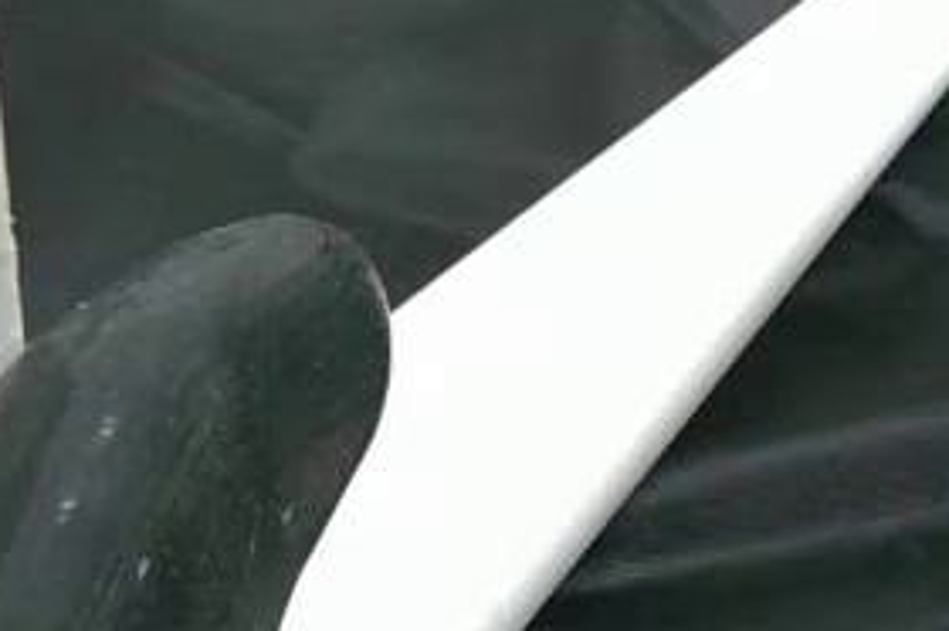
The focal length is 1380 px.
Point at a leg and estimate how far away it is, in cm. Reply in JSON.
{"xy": [696, 201], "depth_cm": 18.4}
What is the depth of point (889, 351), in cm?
21.8
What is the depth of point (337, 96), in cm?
23.5
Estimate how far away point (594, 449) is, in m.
0.153
